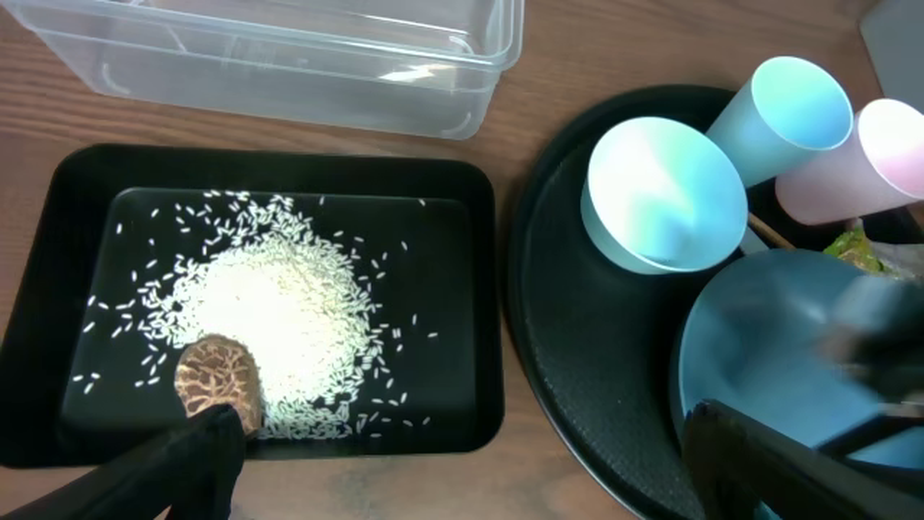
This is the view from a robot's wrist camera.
**Seen from the wrist camera, if a straight sideways move brings the gripper against the light-blue cup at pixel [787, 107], which side of the light-blue cup, left or right, stays untouched?
a. right b. left**
a

**If the gripper is at the image centre, which way, right or left, must it move in the image to get away from the light-blue cup?
a. right b. left**
b

**Suppose a half-photo thumbnail must include the part of the shallow black tray at pixel [117, 181]. Which half, right or left, should it show?
a. right b. left**
b

**Within the frame, could more equal-width items be lined up side by side to the left of the shallow black tray at pixel [117, 181] than to its right?
a. no b. yes**
a

